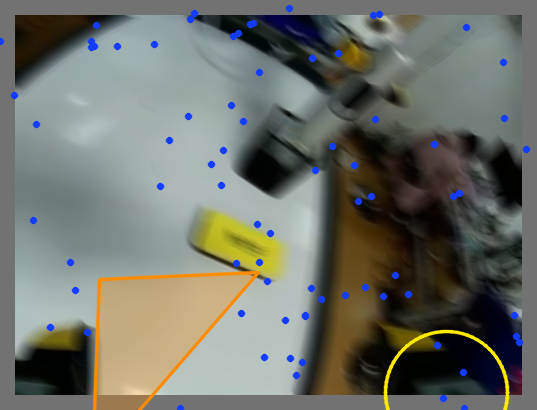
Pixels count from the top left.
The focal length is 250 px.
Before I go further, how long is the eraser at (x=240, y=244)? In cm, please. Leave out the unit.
11.4
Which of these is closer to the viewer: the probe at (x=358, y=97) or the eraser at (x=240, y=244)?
probe
